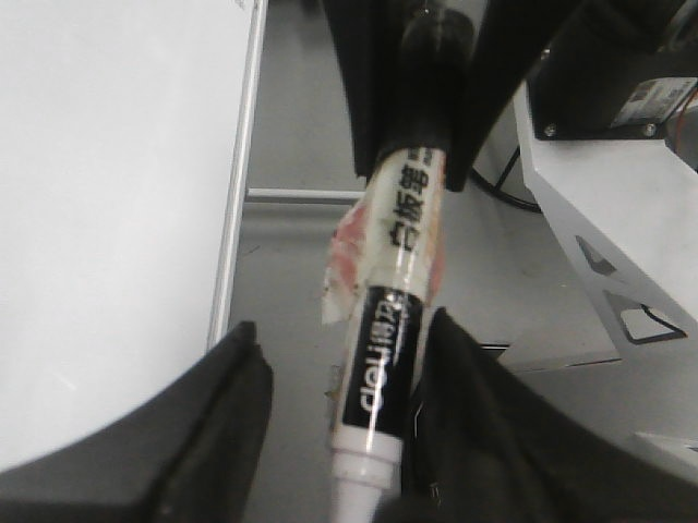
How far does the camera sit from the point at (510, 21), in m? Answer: roughly 0.105 metres
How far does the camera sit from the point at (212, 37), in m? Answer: roughly 0.483 metres
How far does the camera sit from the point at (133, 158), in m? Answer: roughly 0.384 metres
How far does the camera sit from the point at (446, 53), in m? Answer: roughly 0.125 metres
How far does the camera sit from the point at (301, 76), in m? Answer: roughly 1.412 metres
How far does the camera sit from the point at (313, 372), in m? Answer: roughly 1.089 metres
